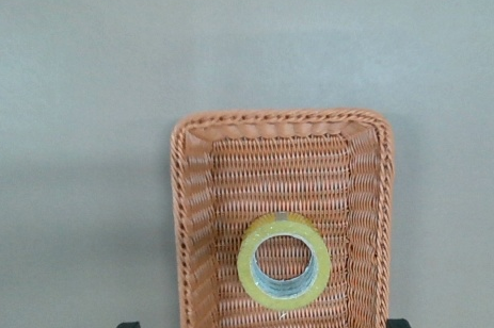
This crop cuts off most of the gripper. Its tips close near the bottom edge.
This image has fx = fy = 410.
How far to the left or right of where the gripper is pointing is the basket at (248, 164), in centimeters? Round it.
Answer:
Probably 4 cm left.
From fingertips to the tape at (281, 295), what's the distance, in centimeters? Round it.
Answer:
Looks like 34 cm.
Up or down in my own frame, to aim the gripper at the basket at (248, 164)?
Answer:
It's up in the gripper's frame.
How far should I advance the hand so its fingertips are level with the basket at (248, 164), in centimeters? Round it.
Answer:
Close to 35 cm.
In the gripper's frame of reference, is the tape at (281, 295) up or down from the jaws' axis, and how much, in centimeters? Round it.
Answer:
You'd move 12 cm down.
